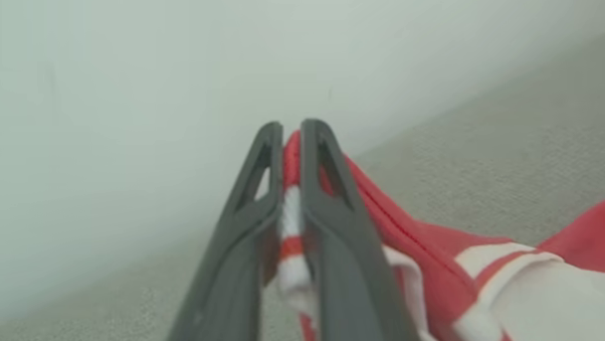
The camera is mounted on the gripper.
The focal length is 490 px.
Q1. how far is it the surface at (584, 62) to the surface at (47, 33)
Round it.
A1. 54 cm.

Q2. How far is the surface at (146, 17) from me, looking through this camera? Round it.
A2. 48 cm.

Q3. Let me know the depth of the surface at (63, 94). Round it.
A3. 47 cm.

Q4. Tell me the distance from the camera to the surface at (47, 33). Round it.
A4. 44 cm.

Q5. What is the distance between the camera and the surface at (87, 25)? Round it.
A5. 46 cm.

